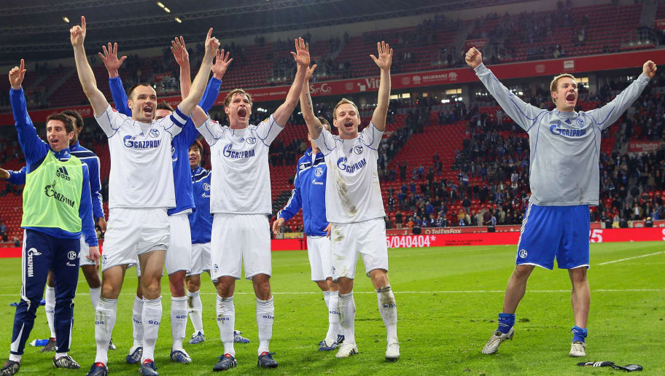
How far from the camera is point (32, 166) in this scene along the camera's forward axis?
661cm

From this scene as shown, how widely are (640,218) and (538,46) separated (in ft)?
49.5

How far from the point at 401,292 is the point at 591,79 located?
3245 cm

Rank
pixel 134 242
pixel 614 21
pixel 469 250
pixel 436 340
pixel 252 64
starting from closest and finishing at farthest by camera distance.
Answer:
1. pixel 134 242
2. pixel 436 340
3. pixel 469 250
4. pixel 614 21
5. pixel 252 64

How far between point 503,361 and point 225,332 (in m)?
2.64

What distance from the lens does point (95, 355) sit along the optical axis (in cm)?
739

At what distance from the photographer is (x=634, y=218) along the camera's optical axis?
97.6 feet

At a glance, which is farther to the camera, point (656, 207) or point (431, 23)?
point (431, 23)

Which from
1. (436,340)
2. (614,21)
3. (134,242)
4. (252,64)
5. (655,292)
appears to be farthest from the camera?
(252,64)

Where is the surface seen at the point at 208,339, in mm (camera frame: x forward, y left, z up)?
(8461, 1546, -1882)

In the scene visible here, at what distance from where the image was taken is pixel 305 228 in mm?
8289

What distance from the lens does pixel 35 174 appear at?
6516mm

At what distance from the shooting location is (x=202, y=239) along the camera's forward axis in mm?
8398

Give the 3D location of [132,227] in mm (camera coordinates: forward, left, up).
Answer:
(6043, 1778, -353)

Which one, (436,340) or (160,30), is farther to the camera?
(160,30)

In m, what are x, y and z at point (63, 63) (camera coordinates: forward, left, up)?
(53.19, 21.07, 9.72)

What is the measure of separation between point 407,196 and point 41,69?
3288 centimetres

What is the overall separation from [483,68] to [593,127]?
122 cm

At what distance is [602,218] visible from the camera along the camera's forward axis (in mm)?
29922

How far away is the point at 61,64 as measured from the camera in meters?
53.1

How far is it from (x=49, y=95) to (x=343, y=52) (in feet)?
72.0

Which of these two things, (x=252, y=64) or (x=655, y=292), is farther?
(x=252, y=64)

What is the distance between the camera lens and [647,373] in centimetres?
551
